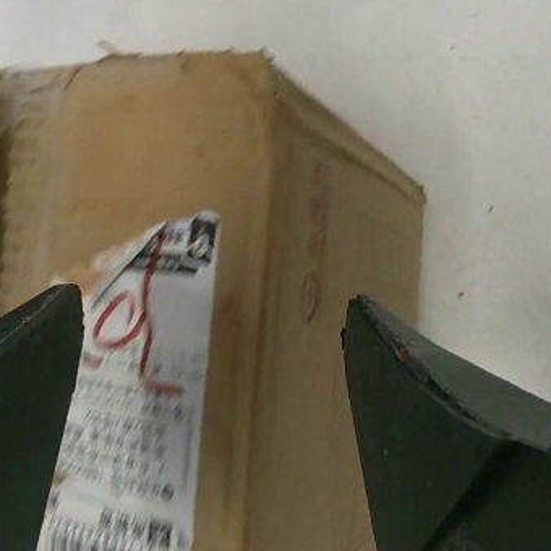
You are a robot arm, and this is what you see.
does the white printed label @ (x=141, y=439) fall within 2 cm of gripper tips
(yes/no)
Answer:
No
